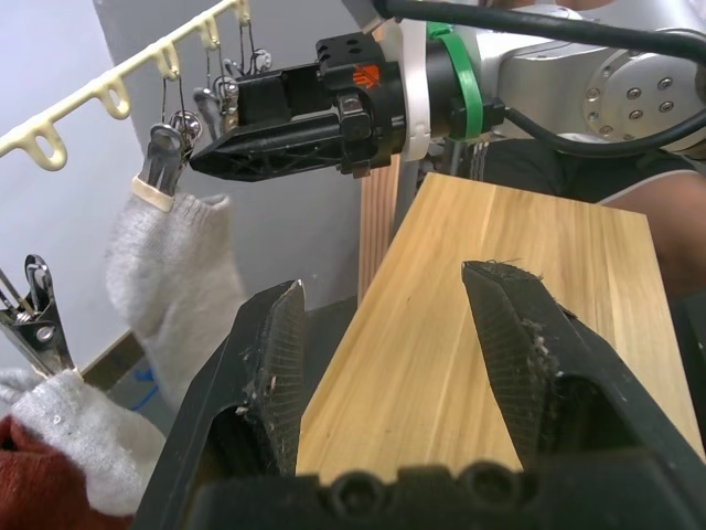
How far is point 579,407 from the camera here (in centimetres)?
6.5

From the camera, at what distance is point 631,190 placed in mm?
801

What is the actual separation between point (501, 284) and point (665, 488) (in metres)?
0.041

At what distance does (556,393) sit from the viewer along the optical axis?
65mm

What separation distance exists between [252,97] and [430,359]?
273 mm

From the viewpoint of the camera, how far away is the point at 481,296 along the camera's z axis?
0.310 ft

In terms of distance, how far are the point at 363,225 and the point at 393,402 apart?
0.327m

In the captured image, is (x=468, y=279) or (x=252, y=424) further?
(x=468, y=279)

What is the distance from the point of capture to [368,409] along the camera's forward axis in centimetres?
35.0

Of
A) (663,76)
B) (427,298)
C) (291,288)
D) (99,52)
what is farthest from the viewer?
(99,52)

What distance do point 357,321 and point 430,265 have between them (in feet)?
0.382

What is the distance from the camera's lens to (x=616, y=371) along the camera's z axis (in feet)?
0.213

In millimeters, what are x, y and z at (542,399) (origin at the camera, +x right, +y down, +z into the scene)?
(28, 21, 66)

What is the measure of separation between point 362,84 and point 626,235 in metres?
0.477

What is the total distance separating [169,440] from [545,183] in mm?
899

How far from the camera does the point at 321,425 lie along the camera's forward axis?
0.338 metres

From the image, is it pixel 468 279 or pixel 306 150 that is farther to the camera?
pixel 306 150

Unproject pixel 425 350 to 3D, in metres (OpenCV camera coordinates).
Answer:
(0.058, 0.080, 0.397)

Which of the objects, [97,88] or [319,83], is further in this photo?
[319,83]

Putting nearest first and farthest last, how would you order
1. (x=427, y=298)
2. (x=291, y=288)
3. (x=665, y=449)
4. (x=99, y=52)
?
(x=665, y=449) < (x=291, y=288) < (x=427, y=298) < (x=99, y=52)

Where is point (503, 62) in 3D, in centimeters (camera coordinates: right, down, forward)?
(6.6, -9.5, 20.1)

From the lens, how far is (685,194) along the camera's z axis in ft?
2.454

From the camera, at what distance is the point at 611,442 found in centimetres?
6.2
